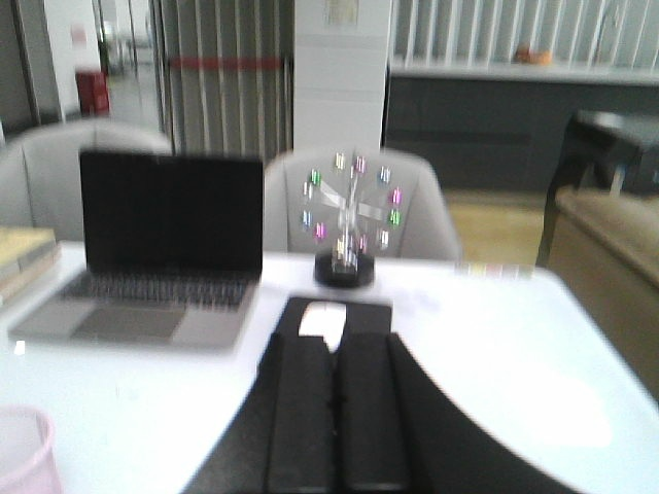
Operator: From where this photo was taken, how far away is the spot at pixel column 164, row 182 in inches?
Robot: 32.4 in
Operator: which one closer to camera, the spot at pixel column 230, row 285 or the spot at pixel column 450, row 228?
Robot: the spot at pixel column 230, row 285
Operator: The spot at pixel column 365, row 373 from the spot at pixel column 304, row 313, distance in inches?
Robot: 26.3 in
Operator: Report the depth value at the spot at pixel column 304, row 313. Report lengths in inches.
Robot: 30.0 in
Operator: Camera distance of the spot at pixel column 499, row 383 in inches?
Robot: 25.0 in
